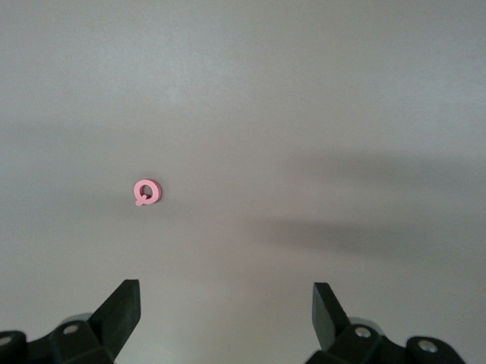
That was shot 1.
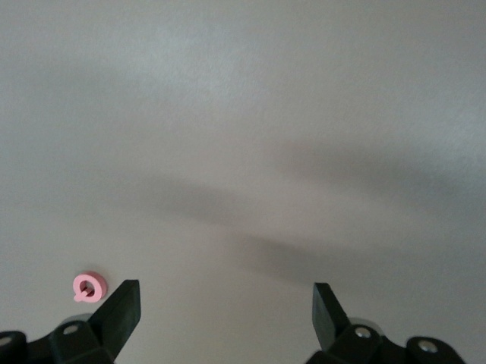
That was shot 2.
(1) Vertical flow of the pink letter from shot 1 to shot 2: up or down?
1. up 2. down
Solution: 2. down
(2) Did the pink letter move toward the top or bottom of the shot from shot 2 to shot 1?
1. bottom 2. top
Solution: 2. top
